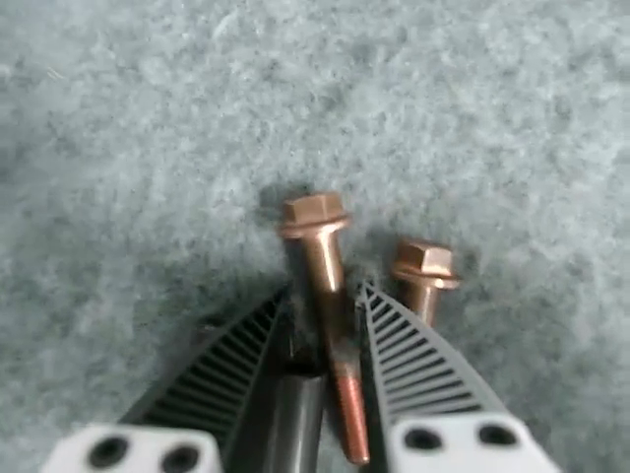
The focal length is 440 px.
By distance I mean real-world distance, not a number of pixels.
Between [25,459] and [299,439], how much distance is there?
0.293ft

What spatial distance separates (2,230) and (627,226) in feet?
0.630

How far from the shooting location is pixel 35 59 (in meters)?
0.139

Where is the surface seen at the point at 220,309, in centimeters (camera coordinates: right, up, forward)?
(-2.9, -2.2, 13.7)

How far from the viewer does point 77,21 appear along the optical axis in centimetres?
13.9

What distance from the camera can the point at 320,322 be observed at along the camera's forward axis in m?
0.130

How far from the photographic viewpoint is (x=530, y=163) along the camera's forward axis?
0.136 metres

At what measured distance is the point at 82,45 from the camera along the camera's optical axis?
0.457 feet

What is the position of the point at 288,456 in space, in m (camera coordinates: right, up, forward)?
(-0.007, -0.059, 0.120)

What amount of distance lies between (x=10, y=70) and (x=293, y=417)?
0.137m

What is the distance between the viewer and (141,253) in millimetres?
137

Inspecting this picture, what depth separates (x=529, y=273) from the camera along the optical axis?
13.5cm

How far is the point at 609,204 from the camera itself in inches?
5.32

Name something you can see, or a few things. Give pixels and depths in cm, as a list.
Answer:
- dark sleeve (292, 418): 12.0 cm
- copper bolt (318, 250): 12.7 cm
